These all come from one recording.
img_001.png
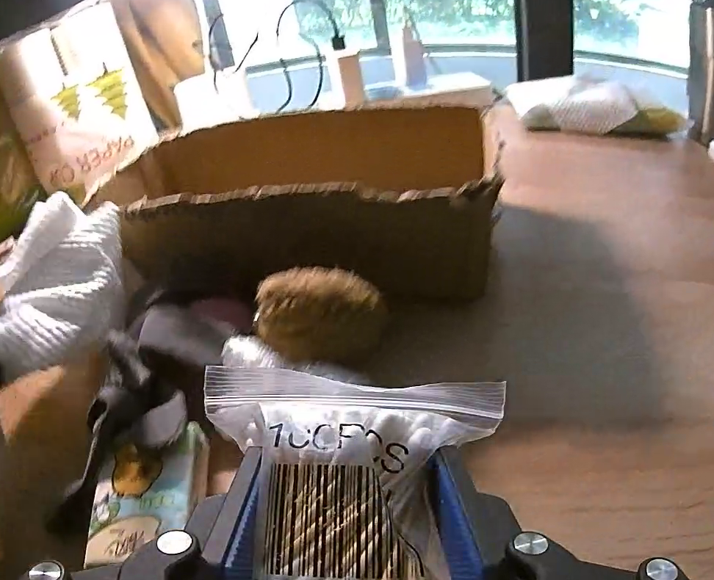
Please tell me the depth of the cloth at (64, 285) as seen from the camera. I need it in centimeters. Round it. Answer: 19 cm
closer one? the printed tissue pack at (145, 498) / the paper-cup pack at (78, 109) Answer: the printed tissue pack
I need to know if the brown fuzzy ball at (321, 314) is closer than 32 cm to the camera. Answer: yes
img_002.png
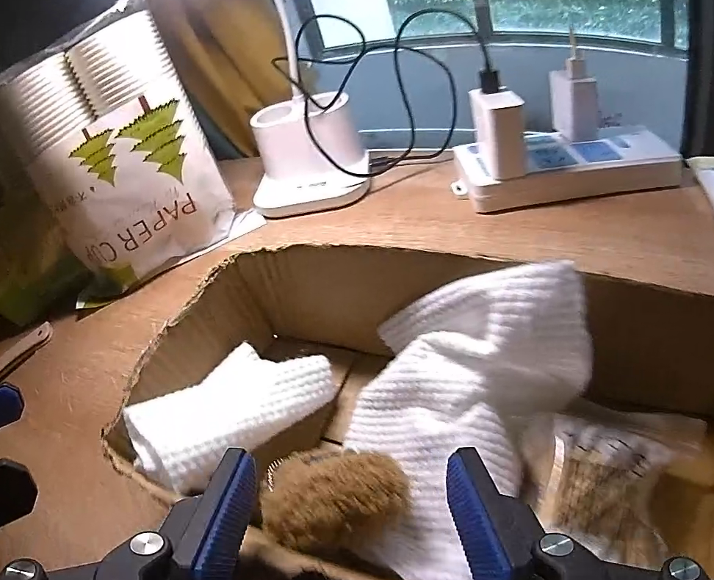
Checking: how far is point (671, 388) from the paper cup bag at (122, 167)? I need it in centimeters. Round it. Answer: 37 cm
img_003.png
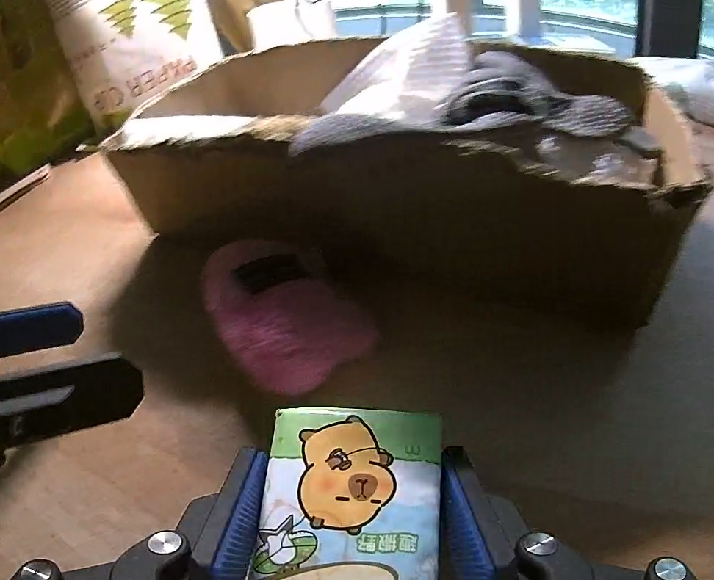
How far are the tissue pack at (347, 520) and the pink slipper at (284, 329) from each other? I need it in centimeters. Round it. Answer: 6 cm
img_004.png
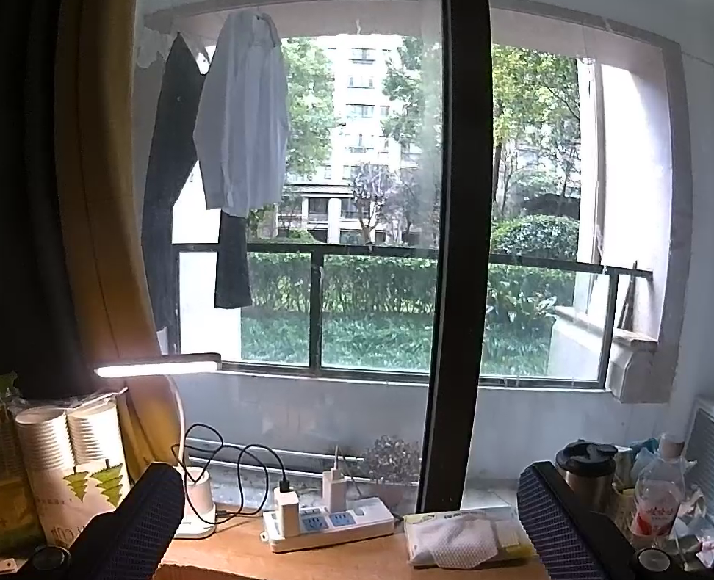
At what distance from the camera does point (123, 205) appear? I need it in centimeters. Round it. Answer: 57 cm
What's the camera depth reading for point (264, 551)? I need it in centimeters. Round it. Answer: 55 cm
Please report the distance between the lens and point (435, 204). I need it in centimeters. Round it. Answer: 77 cm
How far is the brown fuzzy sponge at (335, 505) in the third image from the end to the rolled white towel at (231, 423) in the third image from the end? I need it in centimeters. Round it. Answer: 6 cm
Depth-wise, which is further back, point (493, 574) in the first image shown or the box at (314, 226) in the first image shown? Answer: the box at (314, 226) in the first image shown
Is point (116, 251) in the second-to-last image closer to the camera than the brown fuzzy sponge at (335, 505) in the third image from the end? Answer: no
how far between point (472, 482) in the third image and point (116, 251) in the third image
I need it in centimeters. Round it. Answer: 24 cm
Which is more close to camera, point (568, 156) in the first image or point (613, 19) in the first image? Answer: point (568, 156) in the first image
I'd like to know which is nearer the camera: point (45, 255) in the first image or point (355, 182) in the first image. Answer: point (45, 255) in the first image
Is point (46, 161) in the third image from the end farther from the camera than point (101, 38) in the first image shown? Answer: no
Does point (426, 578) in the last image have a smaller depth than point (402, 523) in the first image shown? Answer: no
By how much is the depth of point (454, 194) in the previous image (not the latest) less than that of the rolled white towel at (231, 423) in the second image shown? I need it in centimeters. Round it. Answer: 3 cm
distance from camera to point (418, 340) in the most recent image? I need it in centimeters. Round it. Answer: 81 cm
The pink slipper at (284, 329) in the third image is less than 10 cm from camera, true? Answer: no
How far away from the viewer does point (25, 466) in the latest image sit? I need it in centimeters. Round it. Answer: 44 cm
